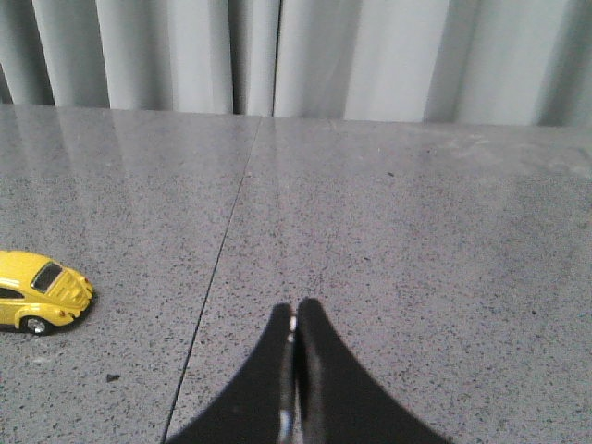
Could you check if the spot at pixel (354, 366) is closer to the camera than 60 millimetres? Answer: No.
Could you check if the spot at pixel (315, 280) is closer to the camera than 220 millimetres? Answer: No.
Could you check if the yellow beetle at (42, 291) is closer to the camera than 200 millimetres? Answer: No.
Could you check if the spot at pixel (283, 155) is closer to the camera than 300 millimetres? Answer: No.
Could you check if the spot at pixel (284, 113) is closer to the camera than 1000 millimetres? Answer: Yes.
